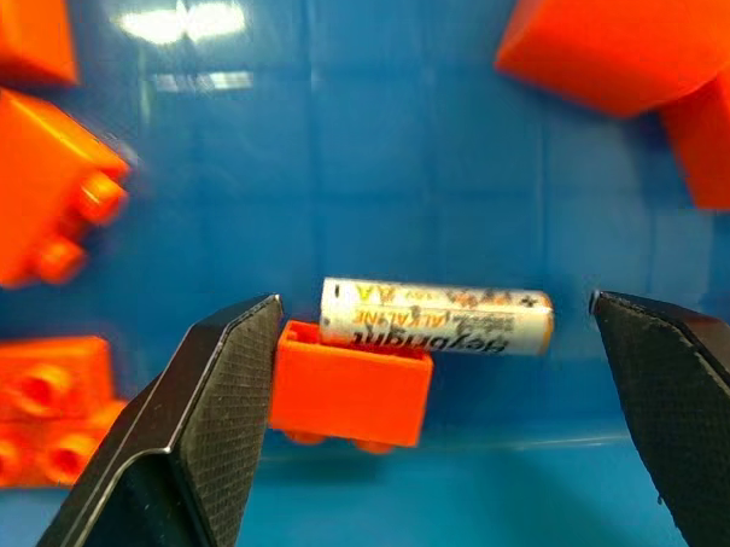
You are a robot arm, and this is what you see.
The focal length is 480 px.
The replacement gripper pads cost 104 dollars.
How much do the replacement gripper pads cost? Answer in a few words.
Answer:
104 dollars
Along the viewing direction, how far away is the small orange brick at 351,390, in inches?
Answer:
3.8 inches
Could you estimate how far the point at 497,280 is from the camera, in inches?
Answer:
4.4 inches
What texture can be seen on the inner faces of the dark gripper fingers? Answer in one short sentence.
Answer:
They have a fine, grid-like texture.
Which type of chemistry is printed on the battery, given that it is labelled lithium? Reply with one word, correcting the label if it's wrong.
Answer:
Alkaline
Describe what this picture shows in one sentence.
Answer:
Two dark gripper fingers are positioned around a white battery and an orange-red toy brick on a blue surface, with more orange-red bricks nearby.
In this picture, how far from the camera is the point at 181,387, in inches?
Answer:
2.6 inches
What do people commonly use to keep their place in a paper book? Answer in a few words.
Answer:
A bookmark
